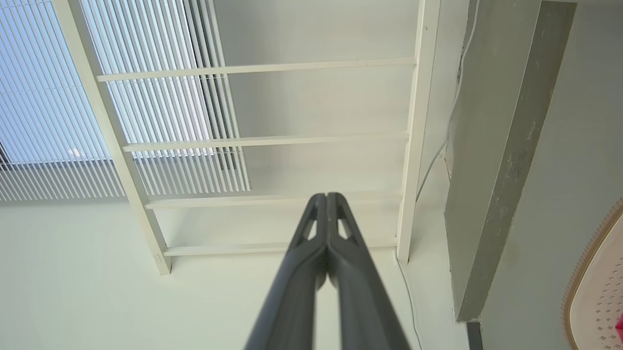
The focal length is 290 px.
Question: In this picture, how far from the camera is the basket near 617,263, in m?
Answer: 0.366

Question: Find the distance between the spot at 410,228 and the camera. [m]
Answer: 0.940

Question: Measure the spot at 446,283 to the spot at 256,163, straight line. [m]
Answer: 0.800

